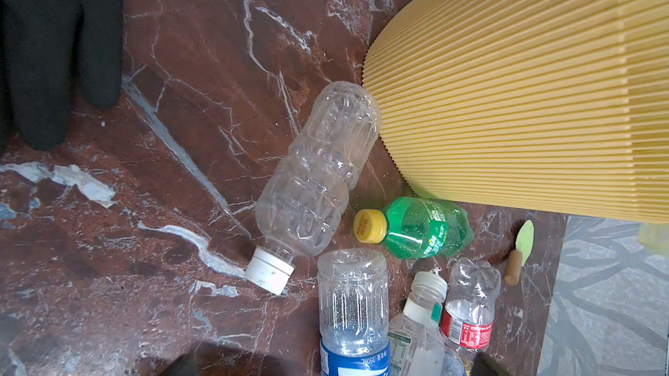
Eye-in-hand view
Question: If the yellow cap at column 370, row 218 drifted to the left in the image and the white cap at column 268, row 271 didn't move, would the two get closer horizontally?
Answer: Yes.

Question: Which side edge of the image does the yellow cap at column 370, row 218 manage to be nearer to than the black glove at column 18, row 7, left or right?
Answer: Right.

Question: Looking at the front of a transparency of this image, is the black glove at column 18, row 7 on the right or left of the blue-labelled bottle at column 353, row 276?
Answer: Left.

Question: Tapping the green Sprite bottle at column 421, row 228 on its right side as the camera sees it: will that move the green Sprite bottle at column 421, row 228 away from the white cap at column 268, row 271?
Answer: No.

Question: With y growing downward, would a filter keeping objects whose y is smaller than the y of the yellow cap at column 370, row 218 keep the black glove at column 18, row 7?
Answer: Yes.

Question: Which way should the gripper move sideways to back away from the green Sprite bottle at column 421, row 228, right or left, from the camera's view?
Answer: Left.

